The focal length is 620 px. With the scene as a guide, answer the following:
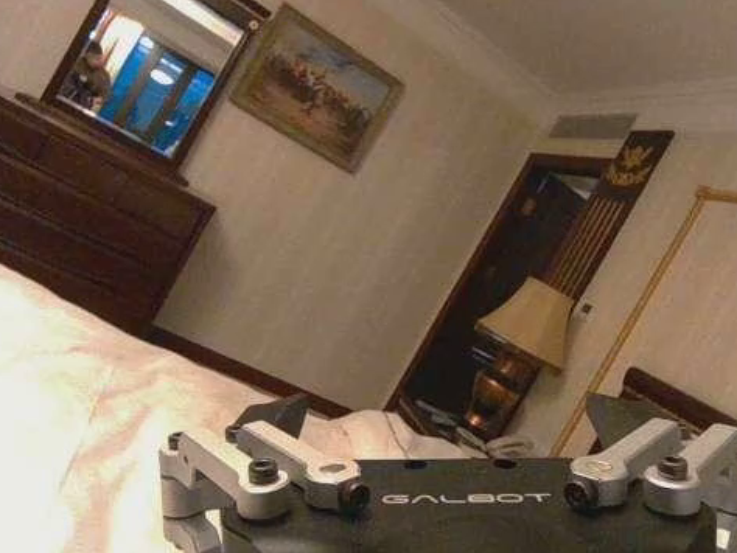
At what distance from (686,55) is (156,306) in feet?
8.62

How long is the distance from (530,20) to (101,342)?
2564 millimetres

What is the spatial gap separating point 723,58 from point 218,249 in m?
2.60

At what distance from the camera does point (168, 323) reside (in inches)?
134.54

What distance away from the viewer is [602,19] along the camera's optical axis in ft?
8.58

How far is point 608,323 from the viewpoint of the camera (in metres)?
2.53

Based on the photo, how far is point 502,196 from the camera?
3.81 metres

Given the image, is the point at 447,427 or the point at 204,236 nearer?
the point at 447,427

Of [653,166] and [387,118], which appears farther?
[387,118]

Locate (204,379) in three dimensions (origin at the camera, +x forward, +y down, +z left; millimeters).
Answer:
(1514, 249, 394)

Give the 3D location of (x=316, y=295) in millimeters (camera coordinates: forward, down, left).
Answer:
(3614, 111, 301)

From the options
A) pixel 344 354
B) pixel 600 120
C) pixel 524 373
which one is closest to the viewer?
pixel 524 373

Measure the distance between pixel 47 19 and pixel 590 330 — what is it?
2.86 metres

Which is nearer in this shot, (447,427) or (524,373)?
(447,427)

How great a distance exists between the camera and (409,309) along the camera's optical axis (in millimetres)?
3798

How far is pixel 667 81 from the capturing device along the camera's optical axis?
2.82 meters

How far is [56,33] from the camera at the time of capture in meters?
2.95

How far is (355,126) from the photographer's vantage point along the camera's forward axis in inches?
135.58

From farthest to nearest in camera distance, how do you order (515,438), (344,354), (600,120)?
(344,354) → (600,120) → (515,438)

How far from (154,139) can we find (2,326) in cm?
212.1

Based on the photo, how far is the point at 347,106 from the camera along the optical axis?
11.157 ft

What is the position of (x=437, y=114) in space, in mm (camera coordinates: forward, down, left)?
(3560, -956, -406)

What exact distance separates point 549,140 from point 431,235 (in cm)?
91.9
